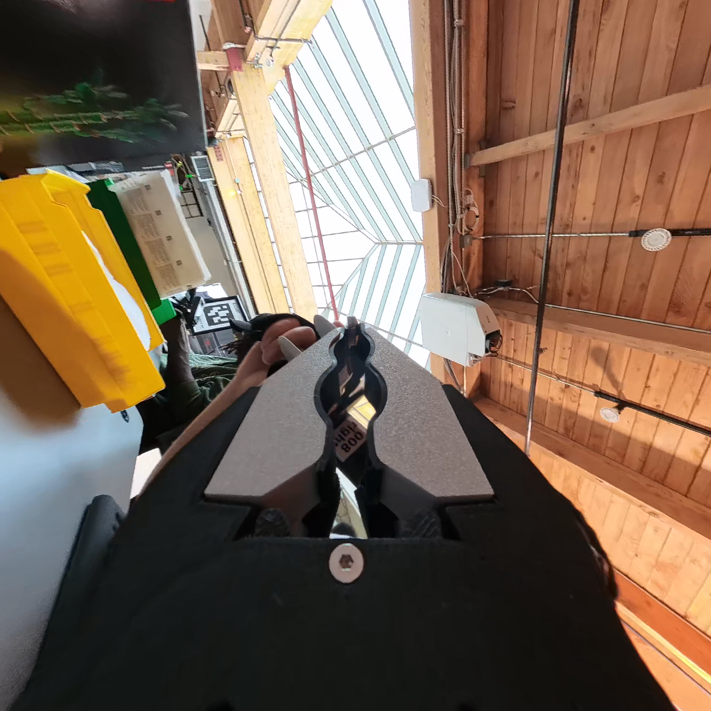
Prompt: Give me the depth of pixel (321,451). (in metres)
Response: The distance from the camera to pixel (321,451) is 0.074 metres.

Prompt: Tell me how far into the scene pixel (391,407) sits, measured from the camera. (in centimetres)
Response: Relative to the camera, pixel (391,407) sits at a depth of 8.6 centimetres.

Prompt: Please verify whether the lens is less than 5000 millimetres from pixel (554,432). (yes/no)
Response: yes

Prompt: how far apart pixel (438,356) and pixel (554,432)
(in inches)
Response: The 3D distance between pixel (438,356) and pixel (554,432) comes to 53.1 inches.

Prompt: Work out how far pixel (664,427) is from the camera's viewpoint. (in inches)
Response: The distance between the lens and pixel (664,427) is 85.7 inches.

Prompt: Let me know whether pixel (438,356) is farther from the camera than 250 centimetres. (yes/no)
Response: yes

